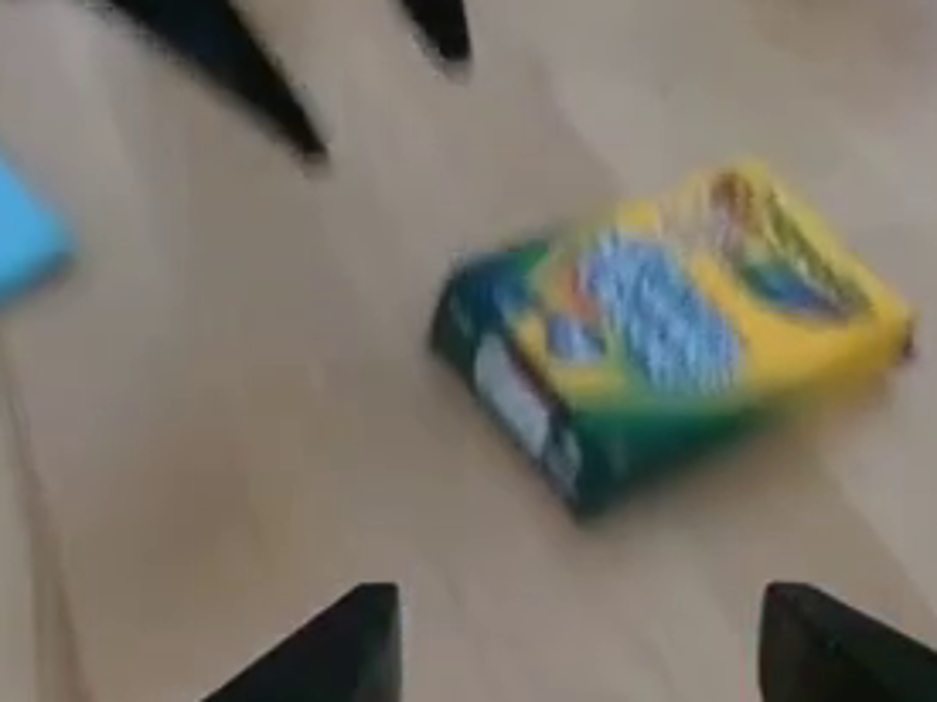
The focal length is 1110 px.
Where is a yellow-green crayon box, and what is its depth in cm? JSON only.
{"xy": [638, 332], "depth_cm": 27.3}
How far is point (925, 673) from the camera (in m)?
0.083
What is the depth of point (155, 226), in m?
0.322
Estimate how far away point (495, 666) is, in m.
0.244
